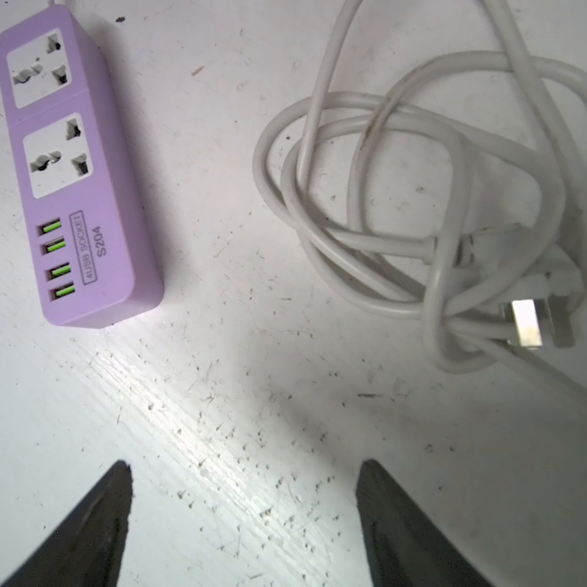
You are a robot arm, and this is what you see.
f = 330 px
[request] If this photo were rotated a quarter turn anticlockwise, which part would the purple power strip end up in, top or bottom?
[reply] bottom
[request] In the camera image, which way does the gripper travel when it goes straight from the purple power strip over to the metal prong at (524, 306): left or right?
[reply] right
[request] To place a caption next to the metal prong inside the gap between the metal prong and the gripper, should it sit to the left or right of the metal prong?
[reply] left
